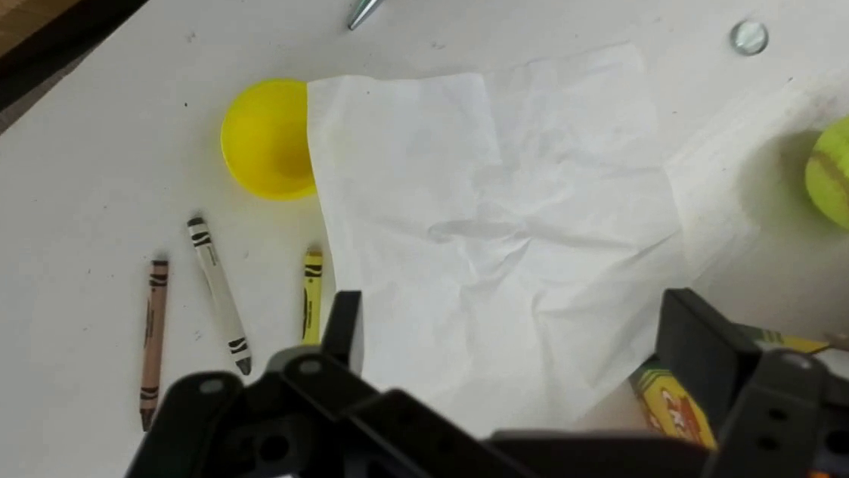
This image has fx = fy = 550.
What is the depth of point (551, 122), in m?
0.300
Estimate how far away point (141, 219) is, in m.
0.306
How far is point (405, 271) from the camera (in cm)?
30.1
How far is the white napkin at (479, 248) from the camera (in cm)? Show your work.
Actual size: about 18.7 cm
Edges: (333, 265), (679, 225)
Size in pixels = sqrt((679 - 333)^2 + (265 - 225)^2) = 348 px
Distance = focal length * actual size / size in pixels = 550 * 18.7 / 348 = 29.6 cm
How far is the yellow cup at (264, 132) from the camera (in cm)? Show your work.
Actual size: about 5.8 cm
Edges: (261, 82), (270, 199)
Size in pixels = sqrt((270 - 261)^2 + (199 - 82)^2) = 117 px
Distance = focal length * actual size / size in pixels = 550 * 5.8 / 117 = 27.3 cm
